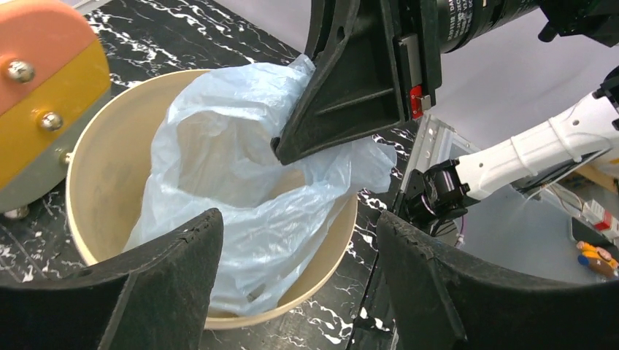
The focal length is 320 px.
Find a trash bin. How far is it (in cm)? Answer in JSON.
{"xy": [108, 160], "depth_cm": 28.9}
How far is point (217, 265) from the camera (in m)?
0.138
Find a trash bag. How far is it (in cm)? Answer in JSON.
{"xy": [217, 169], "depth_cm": 20.0}
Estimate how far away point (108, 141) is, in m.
0.279
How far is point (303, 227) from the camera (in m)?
0.197
